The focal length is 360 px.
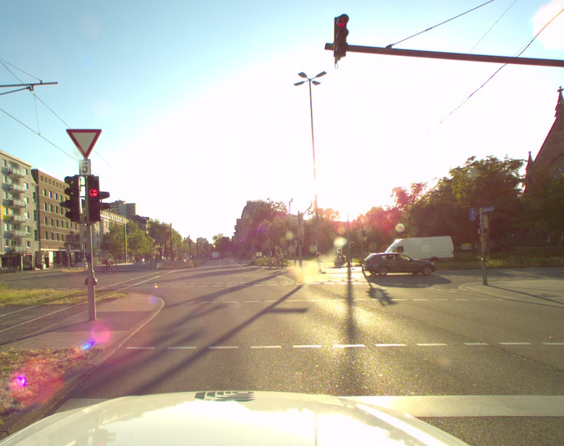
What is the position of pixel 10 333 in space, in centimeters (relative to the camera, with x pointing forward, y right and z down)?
(661, -577, 230)

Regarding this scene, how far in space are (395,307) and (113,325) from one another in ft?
24.7

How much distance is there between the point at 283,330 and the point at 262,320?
121 cm

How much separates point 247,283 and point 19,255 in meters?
62.2

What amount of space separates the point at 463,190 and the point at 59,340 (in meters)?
50.6

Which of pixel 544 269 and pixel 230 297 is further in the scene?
pixel 544 269

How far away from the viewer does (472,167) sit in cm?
4914

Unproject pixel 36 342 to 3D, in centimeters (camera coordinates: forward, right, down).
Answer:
(576, -448, 213)

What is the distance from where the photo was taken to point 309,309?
10164mm

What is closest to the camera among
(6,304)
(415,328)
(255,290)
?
(415,328)

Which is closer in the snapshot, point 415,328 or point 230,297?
point 415,328

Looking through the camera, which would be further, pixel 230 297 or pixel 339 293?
pixel 339 293

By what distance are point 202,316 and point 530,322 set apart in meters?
7.27

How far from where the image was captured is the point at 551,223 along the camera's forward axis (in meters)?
50.9

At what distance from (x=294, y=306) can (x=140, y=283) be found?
43.3ft

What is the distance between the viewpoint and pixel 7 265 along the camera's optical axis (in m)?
59.1

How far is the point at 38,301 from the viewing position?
11.8 metres

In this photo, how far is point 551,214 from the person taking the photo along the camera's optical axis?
1890 inches

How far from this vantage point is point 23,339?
5.93 metres

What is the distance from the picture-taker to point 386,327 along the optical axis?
7.63 m

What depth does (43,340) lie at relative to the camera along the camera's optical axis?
5.85m

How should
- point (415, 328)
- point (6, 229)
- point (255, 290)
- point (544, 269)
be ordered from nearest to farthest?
point (415, 328)
point (255, 290)
point (544, 269)
point (6, 229)

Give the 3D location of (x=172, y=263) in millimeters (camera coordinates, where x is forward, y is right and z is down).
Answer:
(56039, -18088, 6442)
